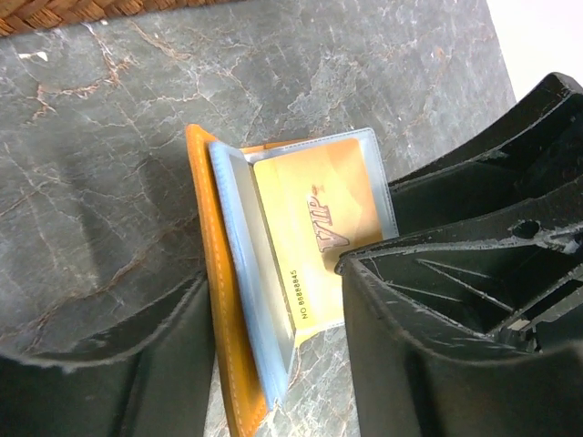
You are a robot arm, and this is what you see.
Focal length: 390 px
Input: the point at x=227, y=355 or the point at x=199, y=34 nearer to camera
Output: The point at x=227, y=355.
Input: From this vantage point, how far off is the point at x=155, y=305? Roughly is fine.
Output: 100 millimeters.
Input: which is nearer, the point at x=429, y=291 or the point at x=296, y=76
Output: The point at x=429, y=291.
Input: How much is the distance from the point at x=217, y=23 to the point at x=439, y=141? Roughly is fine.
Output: 248 millimeters.
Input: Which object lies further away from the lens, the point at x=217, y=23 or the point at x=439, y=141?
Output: The point at x=439, y=141.
